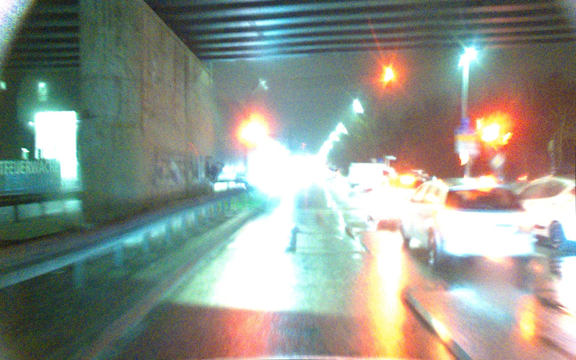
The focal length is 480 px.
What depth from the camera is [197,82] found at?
1489 cm

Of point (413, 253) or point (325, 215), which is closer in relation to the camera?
point (413, 253)

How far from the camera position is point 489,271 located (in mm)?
7603

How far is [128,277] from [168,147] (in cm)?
550

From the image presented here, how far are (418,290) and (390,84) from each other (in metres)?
18.0

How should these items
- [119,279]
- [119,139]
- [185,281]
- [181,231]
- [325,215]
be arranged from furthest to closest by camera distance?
[325,215], [181,231], [119,139], [185,281], [119,279]

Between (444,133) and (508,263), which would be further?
(444,133)

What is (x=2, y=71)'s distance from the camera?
59.7ft

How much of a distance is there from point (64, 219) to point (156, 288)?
1031cm

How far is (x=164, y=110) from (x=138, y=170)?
2.17 meters

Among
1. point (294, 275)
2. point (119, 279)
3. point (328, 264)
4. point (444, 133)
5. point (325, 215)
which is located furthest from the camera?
point (444, 133)

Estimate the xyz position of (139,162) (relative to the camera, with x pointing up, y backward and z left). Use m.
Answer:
(0.28, -9.50, 3.01)

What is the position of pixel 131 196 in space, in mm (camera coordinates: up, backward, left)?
(-368, -9392, 3133)

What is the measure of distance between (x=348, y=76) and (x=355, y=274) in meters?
17.3

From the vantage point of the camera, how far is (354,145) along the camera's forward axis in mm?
67518

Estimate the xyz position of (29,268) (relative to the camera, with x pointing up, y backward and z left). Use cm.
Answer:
(-73, -405, 220)

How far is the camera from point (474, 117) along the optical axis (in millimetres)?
39639

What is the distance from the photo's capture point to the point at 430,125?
133 feet

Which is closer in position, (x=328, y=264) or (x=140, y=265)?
(x=140, y=265)

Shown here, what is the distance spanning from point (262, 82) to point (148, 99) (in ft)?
45.3

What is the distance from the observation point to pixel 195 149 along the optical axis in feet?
47.2

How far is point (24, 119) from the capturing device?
58.5m

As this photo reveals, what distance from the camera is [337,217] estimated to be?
1668 centimetres
